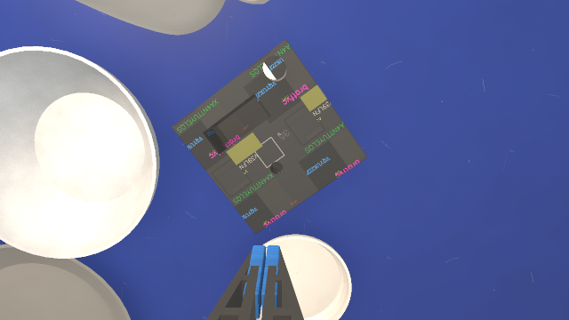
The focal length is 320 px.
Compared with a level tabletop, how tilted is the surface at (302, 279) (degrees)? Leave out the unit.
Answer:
0
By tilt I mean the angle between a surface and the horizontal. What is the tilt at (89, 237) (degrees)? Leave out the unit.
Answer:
64
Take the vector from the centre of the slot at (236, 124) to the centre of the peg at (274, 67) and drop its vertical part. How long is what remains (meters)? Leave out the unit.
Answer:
0.04
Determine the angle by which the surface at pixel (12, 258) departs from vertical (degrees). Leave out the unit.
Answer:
62
